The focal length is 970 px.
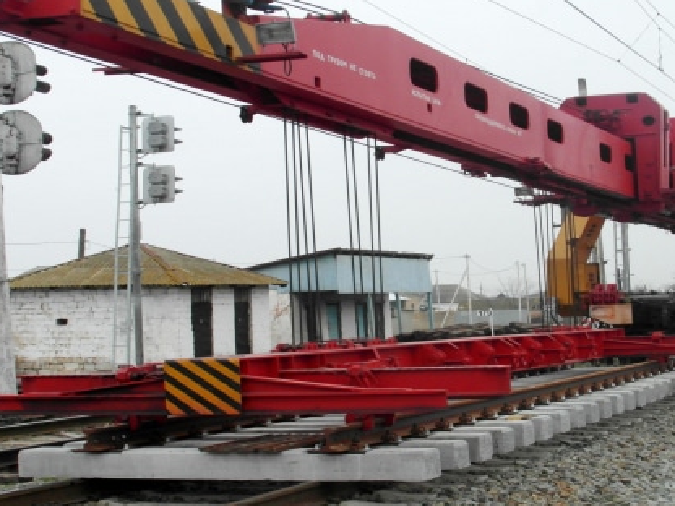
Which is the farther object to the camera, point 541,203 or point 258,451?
point 541,203

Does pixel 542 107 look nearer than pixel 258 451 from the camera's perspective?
No

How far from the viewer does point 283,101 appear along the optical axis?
24.1ft

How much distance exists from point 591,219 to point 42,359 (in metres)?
13.7

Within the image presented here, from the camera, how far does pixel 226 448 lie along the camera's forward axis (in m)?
6.65

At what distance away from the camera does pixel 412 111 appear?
27.6 ft

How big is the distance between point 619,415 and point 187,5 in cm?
701

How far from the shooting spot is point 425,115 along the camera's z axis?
8635 millimetres

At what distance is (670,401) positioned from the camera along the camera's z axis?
39.6 ft

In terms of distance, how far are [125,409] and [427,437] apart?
7.25 feet

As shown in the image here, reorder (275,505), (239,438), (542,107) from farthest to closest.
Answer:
(542,107) → (239,438) → (275,505)

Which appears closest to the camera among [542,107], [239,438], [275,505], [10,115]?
[275,505]

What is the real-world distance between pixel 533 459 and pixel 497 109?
3838 mm

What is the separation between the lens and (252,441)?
690cm

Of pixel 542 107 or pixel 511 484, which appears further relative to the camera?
pixel 542 107

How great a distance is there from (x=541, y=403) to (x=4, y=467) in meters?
5.01

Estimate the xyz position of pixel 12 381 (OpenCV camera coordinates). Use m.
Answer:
(-4.36, 1.74, 13.41)

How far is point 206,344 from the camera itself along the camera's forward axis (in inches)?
929

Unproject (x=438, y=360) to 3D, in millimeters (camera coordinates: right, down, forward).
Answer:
(921, 980, 8732)

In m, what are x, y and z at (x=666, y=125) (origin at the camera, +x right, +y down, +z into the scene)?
(4.82, -1.87, 13.91)

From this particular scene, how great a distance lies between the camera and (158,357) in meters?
22.3

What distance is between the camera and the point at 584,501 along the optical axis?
639cm

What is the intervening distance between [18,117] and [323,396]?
8.29 m
